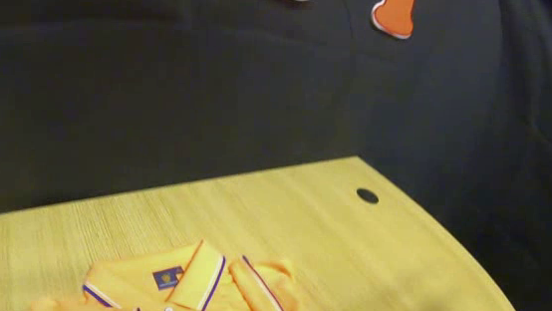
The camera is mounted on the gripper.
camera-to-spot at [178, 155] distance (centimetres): 50.9
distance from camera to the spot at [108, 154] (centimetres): 42.8
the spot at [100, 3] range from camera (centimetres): 30.0
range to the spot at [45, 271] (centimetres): 30.7
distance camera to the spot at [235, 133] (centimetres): 54.6
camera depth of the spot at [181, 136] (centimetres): 48.9
